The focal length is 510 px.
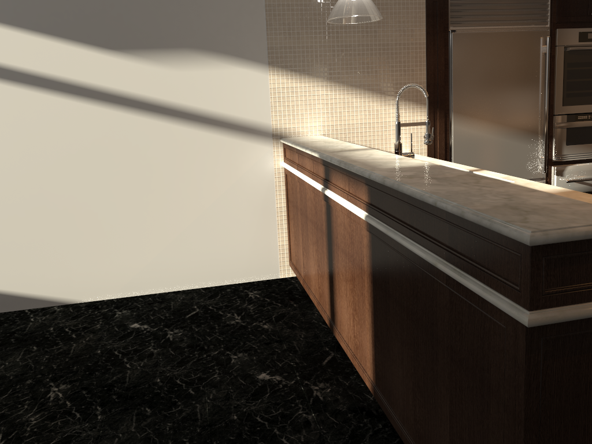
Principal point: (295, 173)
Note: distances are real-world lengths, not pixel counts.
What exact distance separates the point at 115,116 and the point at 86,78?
1.03ft

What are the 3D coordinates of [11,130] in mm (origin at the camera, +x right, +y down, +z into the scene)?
(-1911, -292, 3432)

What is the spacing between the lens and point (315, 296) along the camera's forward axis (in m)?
3.20

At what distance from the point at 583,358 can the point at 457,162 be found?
308cm

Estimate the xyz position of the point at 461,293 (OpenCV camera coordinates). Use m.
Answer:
(0.46, 0.33, 1.41)

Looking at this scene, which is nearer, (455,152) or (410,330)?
(410,330)

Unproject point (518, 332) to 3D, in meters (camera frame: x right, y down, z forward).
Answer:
(0.51, 0.36, 1.17)

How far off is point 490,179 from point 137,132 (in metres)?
2.61

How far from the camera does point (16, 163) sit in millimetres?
3467

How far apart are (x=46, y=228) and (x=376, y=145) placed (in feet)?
8.15

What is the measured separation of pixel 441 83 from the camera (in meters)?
4.04

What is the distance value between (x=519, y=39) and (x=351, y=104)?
4.95ft

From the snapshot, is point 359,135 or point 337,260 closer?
point 337,260

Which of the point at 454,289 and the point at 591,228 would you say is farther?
the point at 454,289

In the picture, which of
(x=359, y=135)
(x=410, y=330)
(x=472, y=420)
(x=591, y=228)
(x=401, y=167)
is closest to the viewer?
(x=591, y=228)

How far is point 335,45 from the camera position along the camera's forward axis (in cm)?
382

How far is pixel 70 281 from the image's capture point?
3.65 meters

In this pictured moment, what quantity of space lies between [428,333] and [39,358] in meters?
2.32

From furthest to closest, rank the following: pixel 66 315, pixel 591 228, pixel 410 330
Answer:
pixel 66 315, pixel 410 330, pixel 591 228

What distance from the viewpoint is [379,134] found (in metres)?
3.99

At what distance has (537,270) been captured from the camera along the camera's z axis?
1.11m

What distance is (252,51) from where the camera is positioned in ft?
12.1

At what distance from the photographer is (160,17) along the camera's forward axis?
3.53 m
